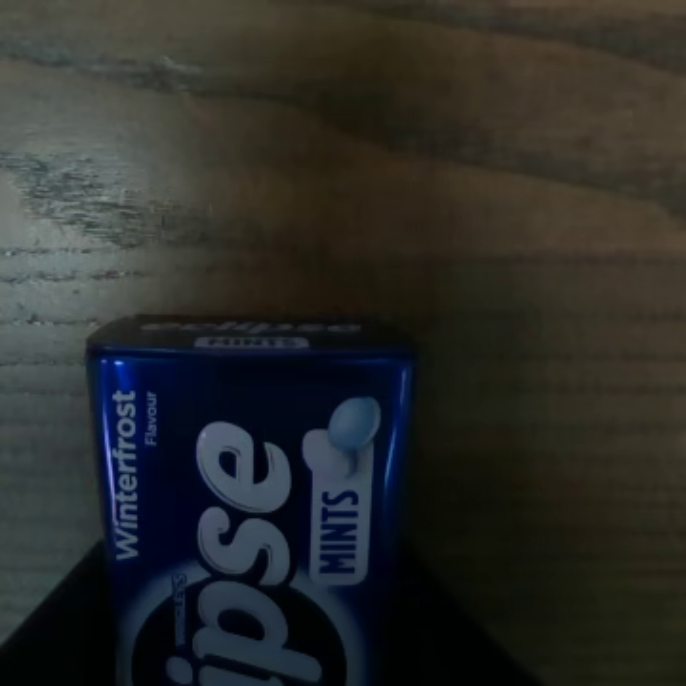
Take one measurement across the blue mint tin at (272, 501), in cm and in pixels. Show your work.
Real size ≈ 3.3 cm
Opposite edges: (103, 501), (399, 501)
Size in pixels = 399 - 103 = 296 px
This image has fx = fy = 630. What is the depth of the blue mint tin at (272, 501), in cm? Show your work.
Depth = focal length × real size / size in pixels = 630 × 3.3 / 296 = 7.0 cm
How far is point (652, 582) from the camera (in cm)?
10.0
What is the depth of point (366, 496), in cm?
6.9
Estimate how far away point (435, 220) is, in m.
0.090
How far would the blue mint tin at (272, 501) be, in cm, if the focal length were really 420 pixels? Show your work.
Depth = focal length × real size / size in pixels = 420 × 3.3 / 296 = 4.7 cm
